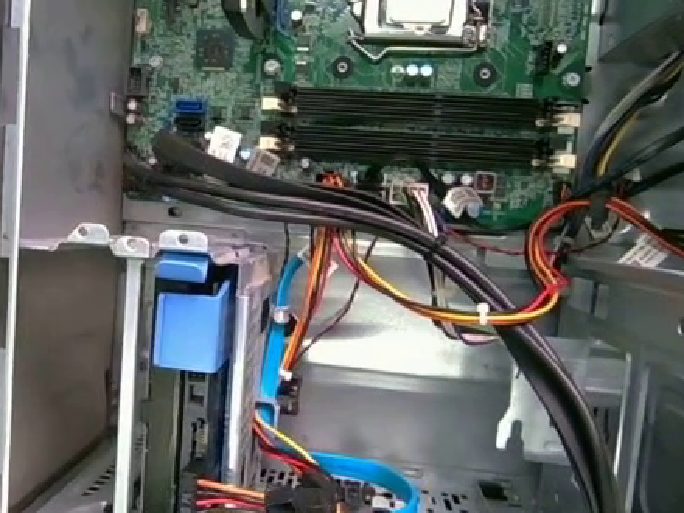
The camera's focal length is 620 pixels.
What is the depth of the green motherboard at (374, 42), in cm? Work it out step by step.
Actual span ≈ 24.2 cm
Edge pixels: (136, 23), (587, 59)
Span in the image = √((587 − 136)² + (59 − 23)²) = 452 px
Distance = focal length × actual span / span in the image = 620 × 24.2 / 452 = 33.2 cm
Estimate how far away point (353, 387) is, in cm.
36.1
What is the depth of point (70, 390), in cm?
31.3
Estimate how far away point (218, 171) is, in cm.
27.6
